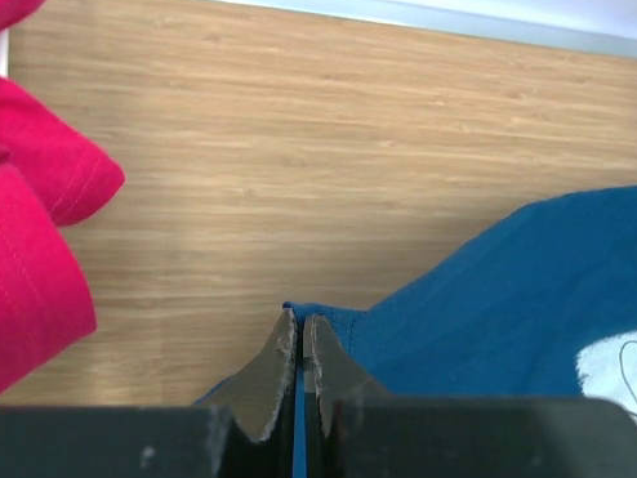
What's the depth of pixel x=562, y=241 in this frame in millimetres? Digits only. 340
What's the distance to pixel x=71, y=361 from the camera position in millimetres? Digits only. 254
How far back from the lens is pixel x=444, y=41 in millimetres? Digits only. 401
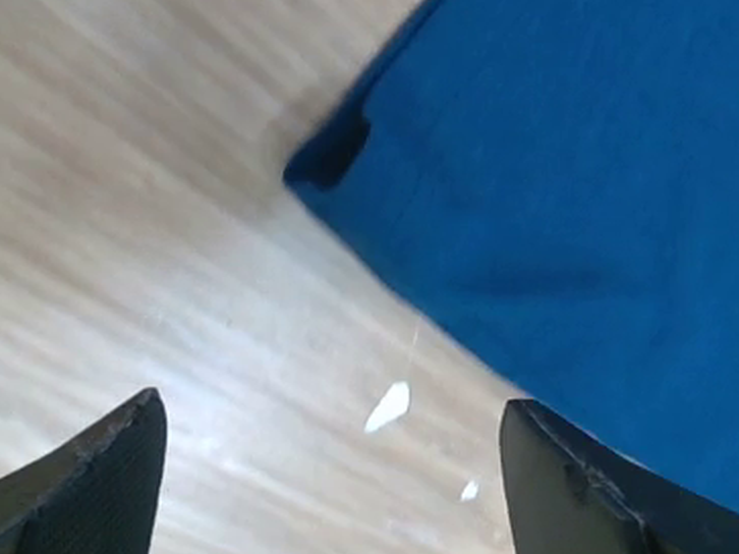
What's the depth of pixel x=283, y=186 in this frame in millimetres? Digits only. 195
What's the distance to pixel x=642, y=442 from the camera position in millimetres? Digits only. 273
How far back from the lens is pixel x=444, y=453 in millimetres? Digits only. 243
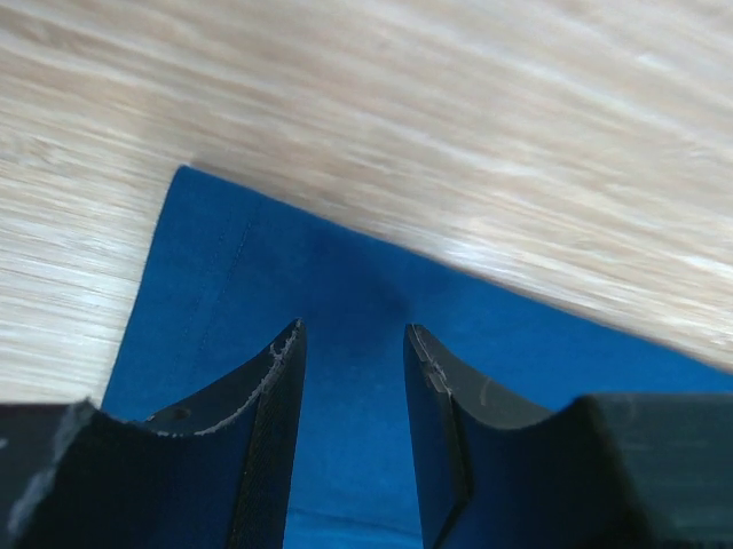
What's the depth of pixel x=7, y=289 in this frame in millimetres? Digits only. 143
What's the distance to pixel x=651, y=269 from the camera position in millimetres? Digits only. 180
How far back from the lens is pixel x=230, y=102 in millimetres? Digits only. 140
